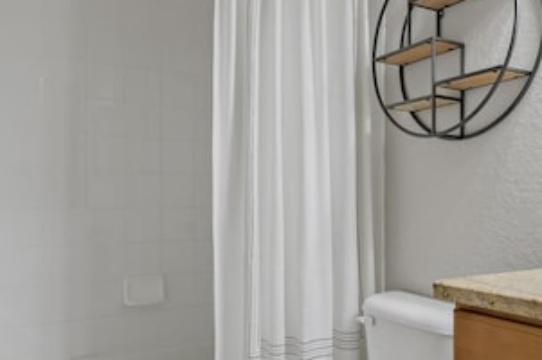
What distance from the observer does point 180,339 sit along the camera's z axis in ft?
8.50

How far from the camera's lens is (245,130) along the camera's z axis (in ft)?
5.90

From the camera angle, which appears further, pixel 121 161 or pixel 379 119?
pixel 121 161

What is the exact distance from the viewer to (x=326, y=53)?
6.35 ft

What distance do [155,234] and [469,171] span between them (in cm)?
152

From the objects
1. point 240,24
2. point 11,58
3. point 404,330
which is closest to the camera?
point 404,330

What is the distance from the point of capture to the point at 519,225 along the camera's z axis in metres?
1.49

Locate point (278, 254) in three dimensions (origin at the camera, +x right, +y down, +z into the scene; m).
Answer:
(0.03, 0.25, 1.79)

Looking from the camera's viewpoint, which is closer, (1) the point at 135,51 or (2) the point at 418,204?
(2) the point at 418,204

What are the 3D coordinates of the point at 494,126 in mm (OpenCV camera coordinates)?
(688, -164, 1573)

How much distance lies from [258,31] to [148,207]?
113 cm

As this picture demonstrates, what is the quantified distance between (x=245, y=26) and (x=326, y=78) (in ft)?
1.08

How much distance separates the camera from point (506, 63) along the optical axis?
1.46m

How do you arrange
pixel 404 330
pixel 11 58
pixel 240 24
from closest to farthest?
pixel 404 330, pixel 240 24, pixel 11 58

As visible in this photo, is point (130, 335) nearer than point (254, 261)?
No

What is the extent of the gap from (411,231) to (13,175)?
5.35 feet

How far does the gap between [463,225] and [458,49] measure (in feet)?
1.90

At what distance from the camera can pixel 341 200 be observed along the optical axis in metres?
1.93

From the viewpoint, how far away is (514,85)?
4.96 ft

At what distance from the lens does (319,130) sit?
1896 millimetres

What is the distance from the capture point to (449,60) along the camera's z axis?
5.73 ft

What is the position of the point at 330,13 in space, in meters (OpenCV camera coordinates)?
(0.23, -0.61, 1.98)

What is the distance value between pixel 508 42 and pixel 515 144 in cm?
31
